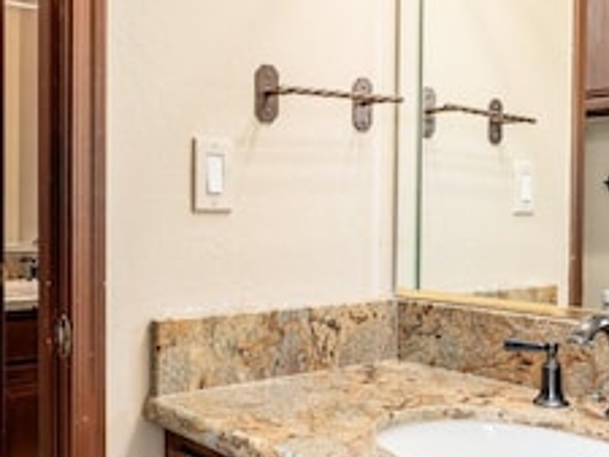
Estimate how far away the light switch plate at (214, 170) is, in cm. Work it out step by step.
Opposite edges: (212, 137), (211, 213)
Real size ≈ 12.8 cm
Size in the image = √((212 - 211)² + (213 - 137)²) = 76 px
Focal length ≈ 740 px
Distance from the camera = focal length · real size / size in the image = 740 · 12.8 / 76 = 124.6 cm
